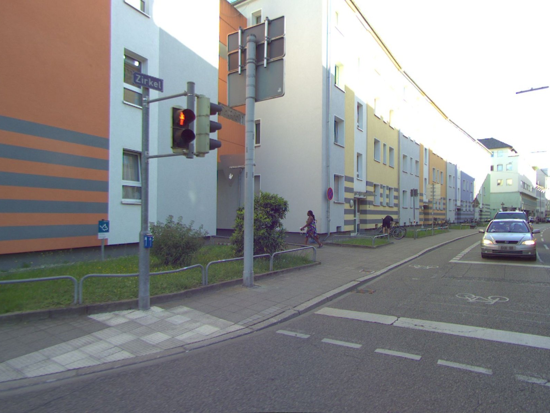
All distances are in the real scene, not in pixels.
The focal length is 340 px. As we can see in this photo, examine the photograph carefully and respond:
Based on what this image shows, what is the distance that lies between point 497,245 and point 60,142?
45.2 ft

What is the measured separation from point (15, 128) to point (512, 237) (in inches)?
581

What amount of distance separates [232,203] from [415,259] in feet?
32.9

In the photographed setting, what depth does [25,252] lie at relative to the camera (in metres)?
7.93

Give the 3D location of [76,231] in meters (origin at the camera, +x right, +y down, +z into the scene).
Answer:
(-5.02, 0.62, 8.73)

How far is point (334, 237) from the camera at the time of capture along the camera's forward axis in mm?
16824

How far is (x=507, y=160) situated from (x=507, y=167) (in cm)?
127

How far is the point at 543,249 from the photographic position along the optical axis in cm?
1420

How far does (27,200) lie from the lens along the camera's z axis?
7.79 m

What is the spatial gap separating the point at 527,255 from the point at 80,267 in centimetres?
1369

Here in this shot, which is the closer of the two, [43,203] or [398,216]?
[43,203]

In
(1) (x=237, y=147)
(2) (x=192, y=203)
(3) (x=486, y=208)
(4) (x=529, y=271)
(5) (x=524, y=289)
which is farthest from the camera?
(3) (x=486, y=208)

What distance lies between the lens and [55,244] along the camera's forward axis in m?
8.32

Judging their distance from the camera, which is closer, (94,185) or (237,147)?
(94,185)

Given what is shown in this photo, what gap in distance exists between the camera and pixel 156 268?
7443 mm

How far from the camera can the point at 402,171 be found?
27.0m

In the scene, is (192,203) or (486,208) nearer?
(192,203)

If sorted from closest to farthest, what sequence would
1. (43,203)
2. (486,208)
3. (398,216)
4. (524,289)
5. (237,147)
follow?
(524,289), (43,203), (237,147), (398,216), (486,208)

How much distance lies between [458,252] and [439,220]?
84.7 feet

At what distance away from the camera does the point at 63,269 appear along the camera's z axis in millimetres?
7401

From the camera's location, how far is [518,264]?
1019 centimetres

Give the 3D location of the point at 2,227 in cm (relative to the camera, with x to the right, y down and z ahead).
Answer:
(-580, 44, 739)

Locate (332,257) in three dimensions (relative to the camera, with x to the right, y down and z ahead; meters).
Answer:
(1.91, 1.63, 11.12)
